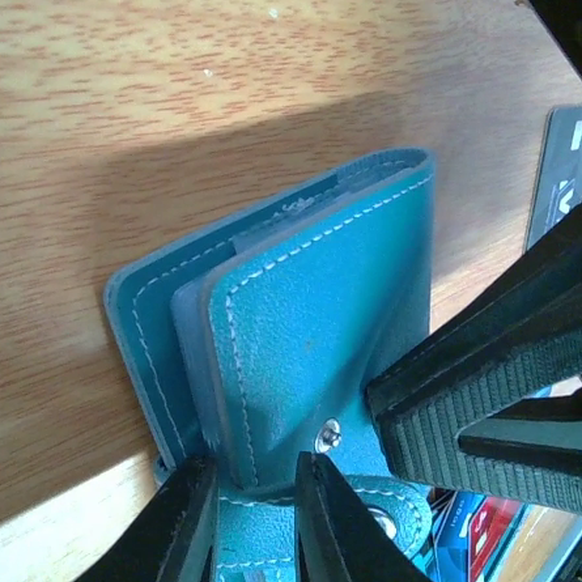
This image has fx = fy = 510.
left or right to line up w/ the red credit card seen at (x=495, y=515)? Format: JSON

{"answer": "right"}

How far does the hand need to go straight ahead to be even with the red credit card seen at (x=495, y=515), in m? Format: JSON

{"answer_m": 0.106}

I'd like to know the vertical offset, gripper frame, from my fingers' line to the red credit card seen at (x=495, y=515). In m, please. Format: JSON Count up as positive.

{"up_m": -0.129}

